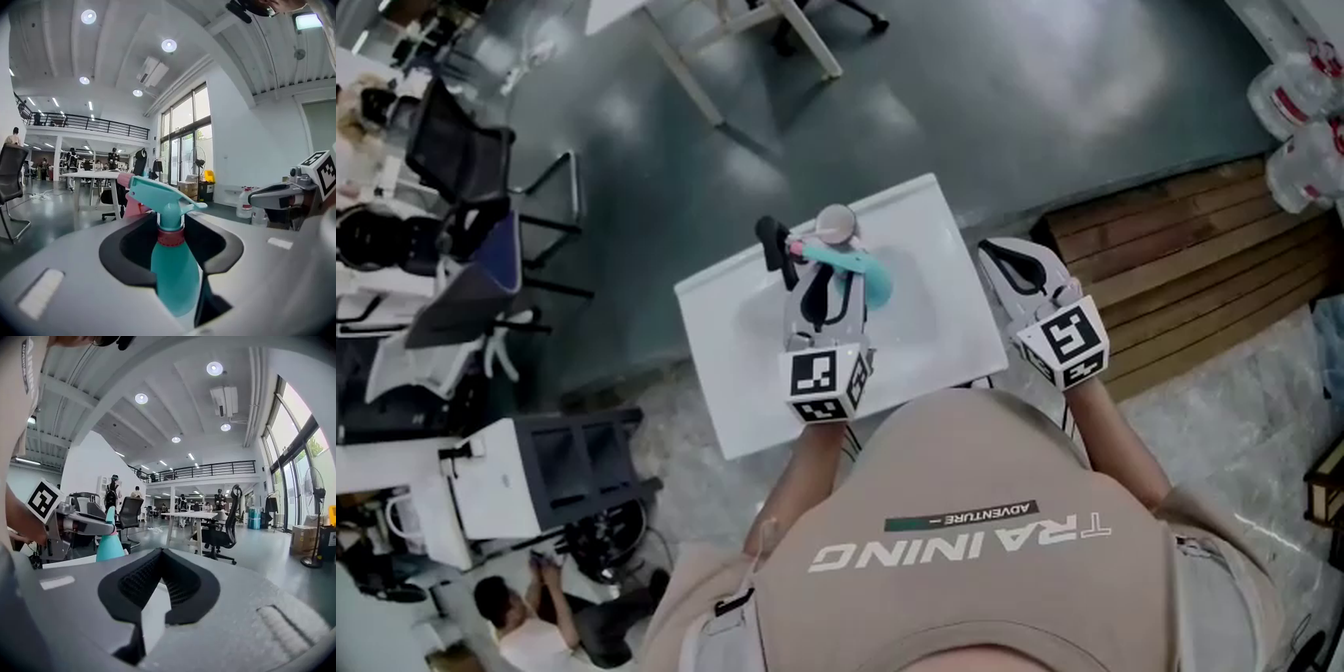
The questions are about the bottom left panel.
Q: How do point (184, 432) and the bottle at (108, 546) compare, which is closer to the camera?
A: bottle at (108, 546)
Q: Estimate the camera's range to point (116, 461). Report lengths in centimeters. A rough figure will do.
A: 371
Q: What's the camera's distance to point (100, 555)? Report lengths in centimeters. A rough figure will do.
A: 17
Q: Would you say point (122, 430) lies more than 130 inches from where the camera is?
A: Yes
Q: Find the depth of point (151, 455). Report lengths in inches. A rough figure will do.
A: 279
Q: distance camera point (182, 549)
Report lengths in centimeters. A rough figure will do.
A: 189
